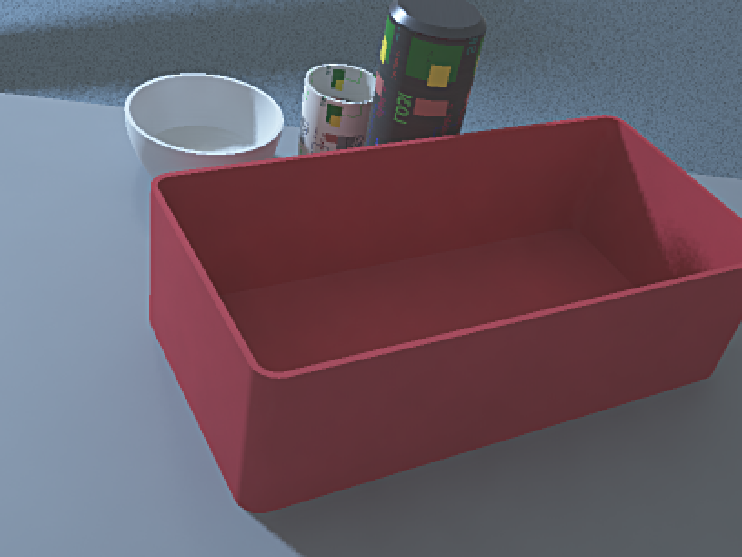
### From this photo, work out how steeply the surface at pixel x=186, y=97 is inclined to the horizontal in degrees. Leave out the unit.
77

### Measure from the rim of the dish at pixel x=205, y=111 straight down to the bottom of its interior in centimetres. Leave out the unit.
3.1

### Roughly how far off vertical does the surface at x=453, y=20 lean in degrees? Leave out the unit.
88

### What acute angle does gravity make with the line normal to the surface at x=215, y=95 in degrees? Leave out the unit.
79

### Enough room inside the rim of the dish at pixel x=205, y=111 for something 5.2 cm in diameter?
yes

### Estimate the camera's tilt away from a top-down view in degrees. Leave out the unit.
52

